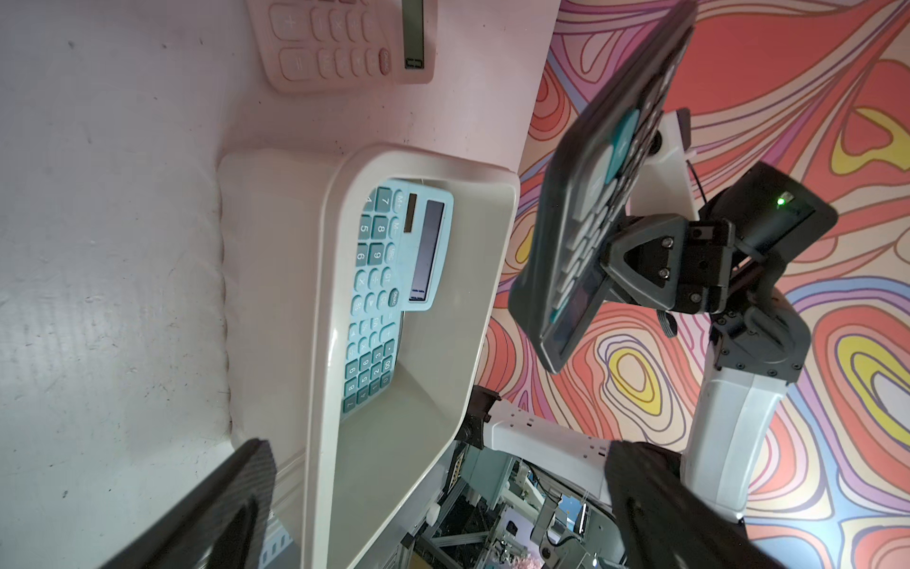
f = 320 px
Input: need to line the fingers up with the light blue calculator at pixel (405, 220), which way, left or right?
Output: left
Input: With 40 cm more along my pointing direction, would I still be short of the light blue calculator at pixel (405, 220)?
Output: no
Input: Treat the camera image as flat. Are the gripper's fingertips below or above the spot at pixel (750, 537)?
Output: above
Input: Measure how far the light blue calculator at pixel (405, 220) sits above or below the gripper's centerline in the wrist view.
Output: 0.4 cm up
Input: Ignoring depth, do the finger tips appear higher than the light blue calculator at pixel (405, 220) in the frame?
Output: no
